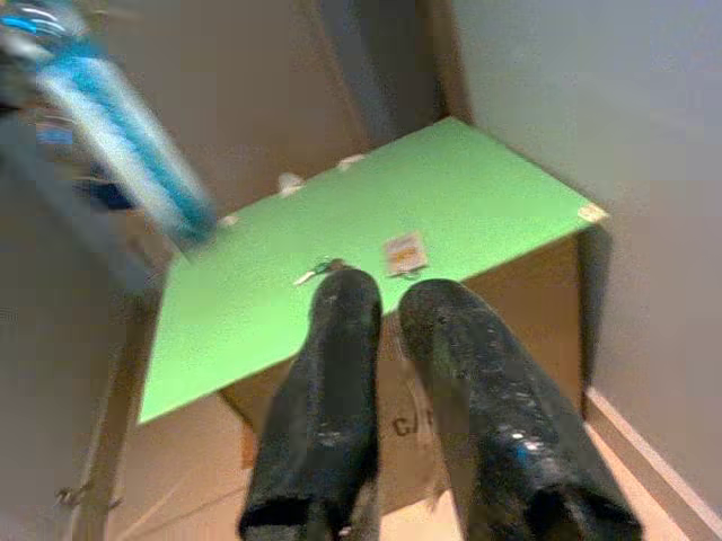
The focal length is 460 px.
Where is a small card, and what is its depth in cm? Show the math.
Pixel: (405, 250)
Opposite edges: (386, 259), (423, 250)
Size in the image = sqrt((423 - 386)^2 + (259 - 250)^2) = 38 px
Physical size ≈ 5.0 cm
Depth = focal length * physical size / size in the image = 460 * 5.0 / 38 = 60.5 cm
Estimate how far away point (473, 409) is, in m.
0.06
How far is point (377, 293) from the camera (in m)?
0.09
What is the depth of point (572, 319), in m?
0.65
